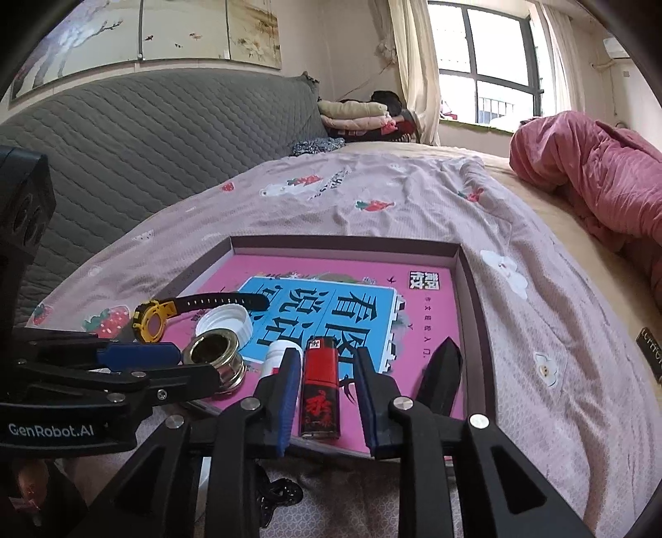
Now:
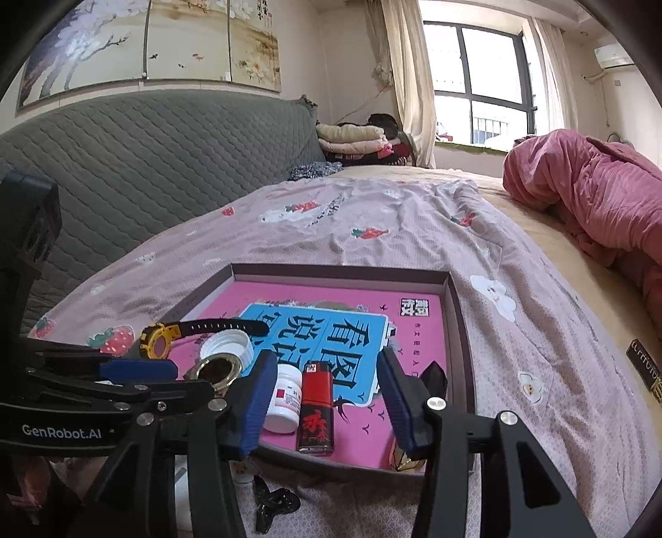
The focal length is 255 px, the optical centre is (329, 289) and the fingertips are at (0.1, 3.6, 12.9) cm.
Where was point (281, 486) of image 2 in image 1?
[282, 475]
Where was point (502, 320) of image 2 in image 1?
[515, 297]
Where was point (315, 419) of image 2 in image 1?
[320, 401]
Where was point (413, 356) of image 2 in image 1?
[424, 331]
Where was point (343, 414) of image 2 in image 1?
[349, 395]
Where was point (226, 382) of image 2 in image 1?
[221, 360]
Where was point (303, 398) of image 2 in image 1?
[305, 378]
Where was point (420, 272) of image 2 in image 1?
[430, 244]
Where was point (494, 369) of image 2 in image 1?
[509, 348]
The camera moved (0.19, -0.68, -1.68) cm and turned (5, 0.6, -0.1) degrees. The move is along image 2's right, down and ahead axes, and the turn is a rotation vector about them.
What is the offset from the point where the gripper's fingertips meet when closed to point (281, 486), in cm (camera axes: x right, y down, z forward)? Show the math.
Same point in image 1: (282, 475)
Lens distortion: too large to triangulate
Depth: about 12.7 cm
Right of the camera: about -3.1 cm
Down from the camera: about 12.8 cm
Offset = (right, down, depth) - fingertips = (-3.1, 12.8, 12.7) - (0.1, 3.6, 12.9) = (-3.2, 9.2, -0.2) cm
Between the fingers? no
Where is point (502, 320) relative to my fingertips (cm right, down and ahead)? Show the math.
Same point in image 1: (515, 297)
Lens distortion: too large to triangulate
Depth: about 22.5 cm
Right of the camera: about 18.6 cm
Down from the camera: about 3.3 cm
Offset = (right, down, depth) - fingertips = (18.6, 3.3, 22.5) - (0.1, 3.6, 12.9) = (18.5, -0.3, 9.6) cm
Between the fingers? no
